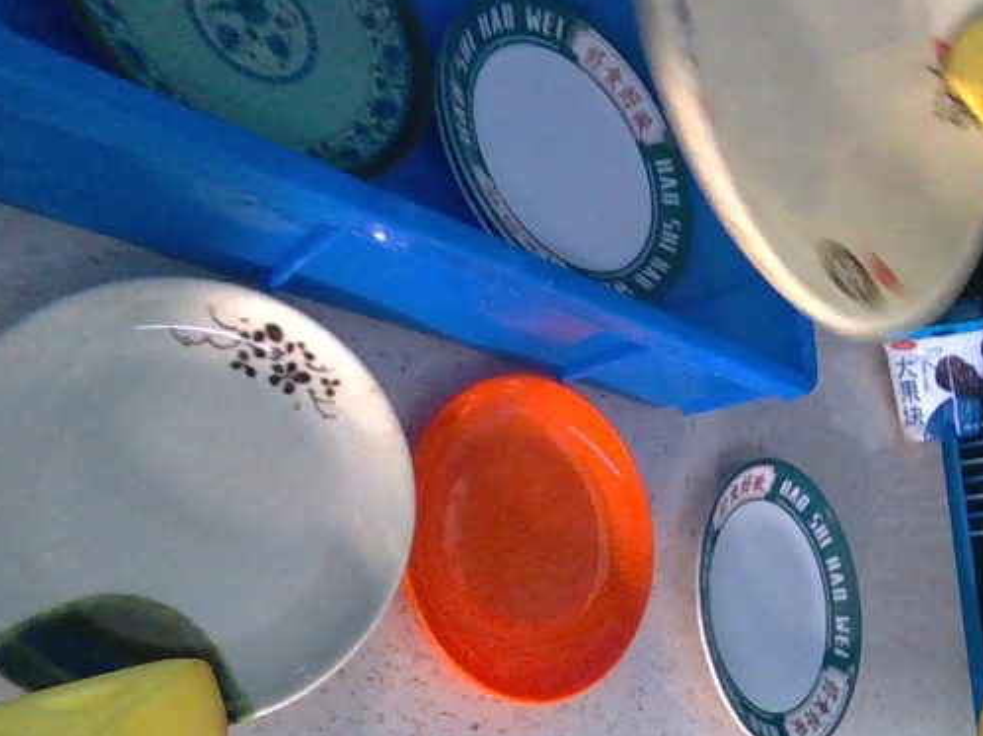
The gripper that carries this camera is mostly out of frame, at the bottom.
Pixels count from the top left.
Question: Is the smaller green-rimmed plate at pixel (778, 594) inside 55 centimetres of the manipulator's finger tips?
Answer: Yes.

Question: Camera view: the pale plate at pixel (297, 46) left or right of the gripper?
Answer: Left, judging by the image.

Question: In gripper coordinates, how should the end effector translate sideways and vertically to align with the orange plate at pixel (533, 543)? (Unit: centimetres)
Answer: Aligning the claw with the orange plate at pixel (533, 543) in the gripper's own frame takes 3.2 centimetres left and 14.5 centimetres down.

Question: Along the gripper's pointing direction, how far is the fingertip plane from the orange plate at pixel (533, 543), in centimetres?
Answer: Around 23.5 centimetres forward.

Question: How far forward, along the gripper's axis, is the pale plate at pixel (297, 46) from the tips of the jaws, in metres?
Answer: About 0.291 metres, forward only.

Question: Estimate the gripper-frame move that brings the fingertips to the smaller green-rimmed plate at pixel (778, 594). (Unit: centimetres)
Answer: It's 11.6 centimetres right, 25.2 centimetres down and 32.9 centimetres forward in the gripper's frame.

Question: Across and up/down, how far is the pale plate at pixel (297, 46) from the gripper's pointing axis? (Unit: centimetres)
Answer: To center the pale plate at pixel (297, 46) on the tool axis, the gripper moves 13.0 centimetres left and 6.9 centimetres up.

